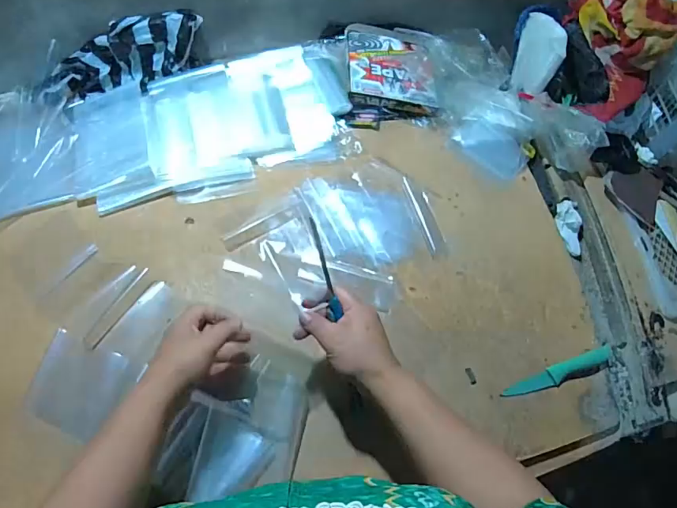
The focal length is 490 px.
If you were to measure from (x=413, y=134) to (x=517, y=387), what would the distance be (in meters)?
0.389

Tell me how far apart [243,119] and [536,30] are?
497 millimetres

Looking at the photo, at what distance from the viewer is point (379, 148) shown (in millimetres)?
696

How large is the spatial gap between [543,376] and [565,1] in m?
0.667

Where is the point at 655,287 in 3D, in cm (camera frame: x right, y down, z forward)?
(49.5, 3.1, 63.5)

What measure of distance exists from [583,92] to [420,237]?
17.27 inches

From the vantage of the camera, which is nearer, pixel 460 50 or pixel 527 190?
pixel 527 190

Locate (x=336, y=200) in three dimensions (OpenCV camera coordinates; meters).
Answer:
(-0.002, -0.069, 0.633)

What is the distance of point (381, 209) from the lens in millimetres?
638

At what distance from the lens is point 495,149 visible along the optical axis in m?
0.719

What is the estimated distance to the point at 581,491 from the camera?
126.1 cm

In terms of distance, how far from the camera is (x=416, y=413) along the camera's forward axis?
40.4cm

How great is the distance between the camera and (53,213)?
583mm

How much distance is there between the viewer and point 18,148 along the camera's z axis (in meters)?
0.611

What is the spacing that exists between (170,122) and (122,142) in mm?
74

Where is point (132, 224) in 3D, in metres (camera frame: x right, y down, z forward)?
(-0.266, -0.043, 0.595)

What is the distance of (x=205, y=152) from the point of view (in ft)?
2.047

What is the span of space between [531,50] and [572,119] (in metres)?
0.126

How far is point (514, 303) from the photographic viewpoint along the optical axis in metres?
0.613
